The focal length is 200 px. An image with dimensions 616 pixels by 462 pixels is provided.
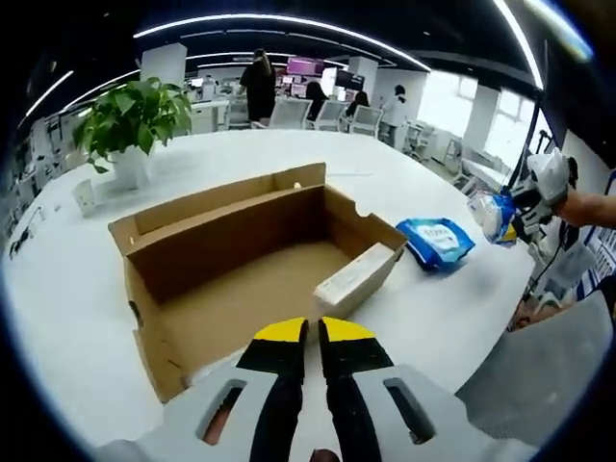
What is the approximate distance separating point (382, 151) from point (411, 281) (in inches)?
31.40

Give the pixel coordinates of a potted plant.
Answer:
[135, 115]

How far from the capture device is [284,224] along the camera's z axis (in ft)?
0.964

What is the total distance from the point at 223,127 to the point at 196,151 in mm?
2656

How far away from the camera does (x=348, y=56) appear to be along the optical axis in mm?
4702

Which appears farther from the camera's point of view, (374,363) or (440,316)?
(440,316)

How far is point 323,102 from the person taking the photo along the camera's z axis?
2.244m

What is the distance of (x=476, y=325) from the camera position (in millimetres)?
223

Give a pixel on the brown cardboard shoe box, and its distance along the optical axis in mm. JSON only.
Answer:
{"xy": [241, 260], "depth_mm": 269}

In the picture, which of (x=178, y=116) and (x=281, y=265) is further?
(x=178, y=116)

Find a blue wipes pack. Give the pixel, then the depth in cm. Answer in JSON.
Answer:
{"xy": [435, 241], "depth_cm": 32.3}

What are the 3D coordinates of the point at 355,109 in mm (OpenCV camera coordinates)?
(606, -1803, 2632)

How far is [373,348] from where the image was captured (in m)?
0.073

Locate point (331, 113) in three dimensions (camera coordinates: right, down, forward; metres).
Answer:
(0.222, -1.578, 2.436)

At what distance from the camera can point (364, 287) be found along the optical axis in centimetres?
21.5

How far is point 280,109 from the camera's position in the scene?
177.9 centimetres

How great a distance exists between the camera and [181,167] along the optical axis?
0.504m

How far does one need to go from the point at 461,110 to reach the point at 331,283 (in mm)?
5499

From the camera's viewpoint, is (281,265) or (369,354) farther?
(281,265)

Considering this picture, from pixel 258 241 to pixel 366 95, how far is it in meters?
3.482
